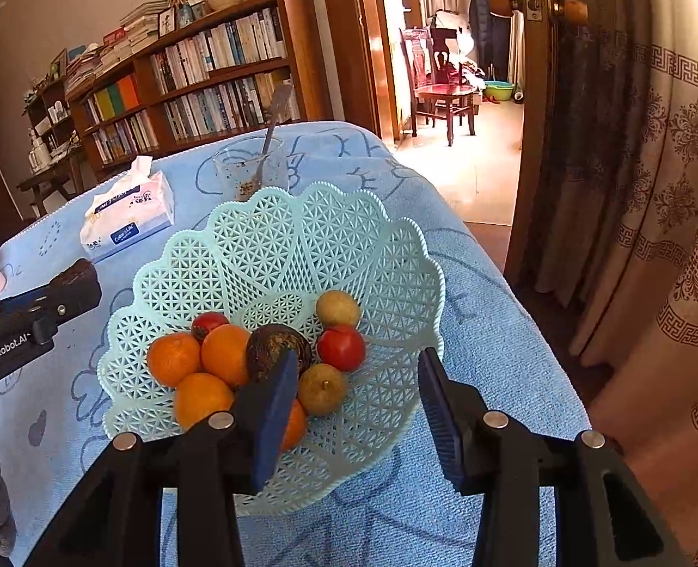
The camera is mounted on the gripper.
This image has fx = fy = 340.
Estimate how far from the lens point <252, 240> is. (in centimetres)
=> Maybe 25 centimetres.
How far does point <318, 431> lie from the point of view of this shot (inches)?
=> Point <318, 431> sits about 6 inches away.
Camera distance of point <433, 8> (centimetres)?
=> That's 339 centimetres.
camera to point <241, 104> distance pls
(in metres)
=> About 1.18 metres.
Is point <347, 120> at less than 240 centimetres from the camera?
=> yes
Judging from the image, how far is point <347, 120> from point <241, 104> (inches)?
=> They're about 18 inches apart.
